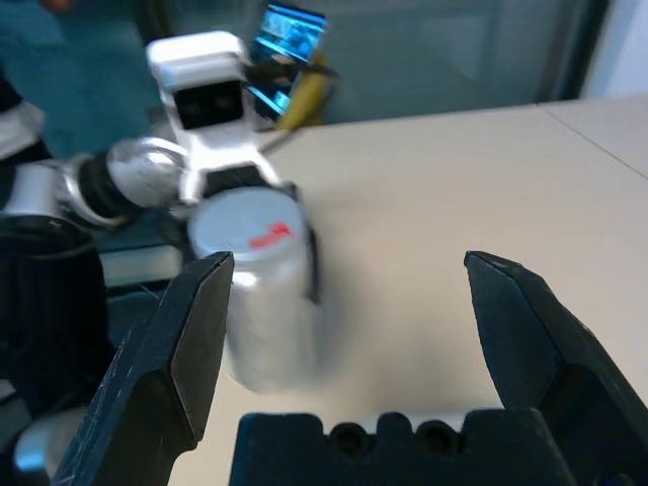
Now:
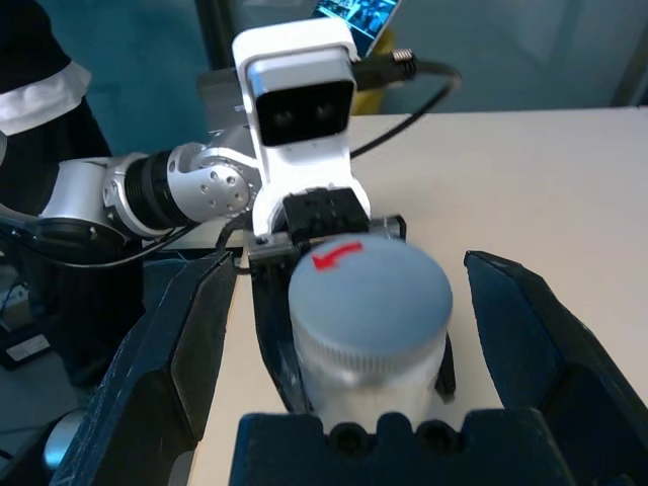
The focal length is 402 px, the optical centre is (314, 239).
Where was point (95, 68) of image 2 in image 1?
[50, 110]
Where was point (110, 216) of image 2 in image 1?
[65, 208]
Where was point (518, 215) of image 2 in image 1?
[441, 197]
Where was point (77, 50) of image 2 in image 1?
[33, 91]
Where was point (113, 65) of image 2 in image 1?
[69, 106]
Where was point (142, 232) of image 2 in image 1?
[95, 221]
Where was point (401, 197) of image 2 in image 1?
[339, 193]
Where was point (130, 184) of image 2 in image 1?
[80, 179]
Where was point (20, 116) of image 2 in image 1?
out of view
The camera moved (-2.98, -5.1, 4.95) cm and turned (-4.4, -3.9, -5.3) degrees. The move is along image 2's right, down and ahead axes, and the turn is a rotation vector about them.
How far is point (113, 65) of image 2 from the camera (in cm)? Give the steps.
Match in image 1: (69, 106)
Lens distortion: small
With the camera's turn undone = (69, 106) rotated by (4.4, 3.9, 5.3) degrees = (113, 56)
Shift in y = 56 - 65 = -9 px, too small to triangulate
Depth by eye ~ 132.8 cm
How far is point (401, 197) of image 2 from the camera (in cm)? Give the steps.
Match in image 1: (339, 193)
Lens distortion: small
With the camera's turn undone = (339, 193) rotated by (4.4, 3.9, 5.3) degrees = (373, 165)
Shift in y = 165 - 197 = -32 px
Pixels from centre = 165 - 239 = -74 px
Depth = (focal length * move down - pixels from centre * move ahead) / shift = (402 * (-5.1) - (-74) * 4.95) / (-32) = (-2050.2 - (-366.3)) / (-32) = -1683.9 / (-32) = 52.6 cm
